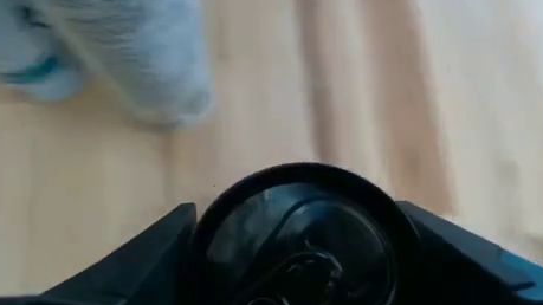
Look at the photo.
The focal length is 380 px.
Q: Which one is less deep in the scene, the spot at pixel (270, 205) or the spot at pixel (535, 53)?
A: spot at pixel (270, 205)
Q: Estimate the distance from the camera to the spot at pixel (211, 37). I need it in metres.
A: 0.269
Q: The spot at pixel (474, 121) is how far from the camera? I need it in metres.
A: 0.267
Q: Determine the distance from the spot at pixel (149, 189) to the spot at pixel (270, 205). I need it in metres.
A: 0.171
Q: Range to the spot at pixel (518, 225)? I need it in metres.
A: 0.252
Q: how far apart the spot at pixel (518, 225) and the spot at pixel (211, 37)
I need it in metres.
A: 0.241
Q: The spot at pixel (304, 106) is how far from the spot at pixel (535, 53)? I need it in metres.
A: 0.177
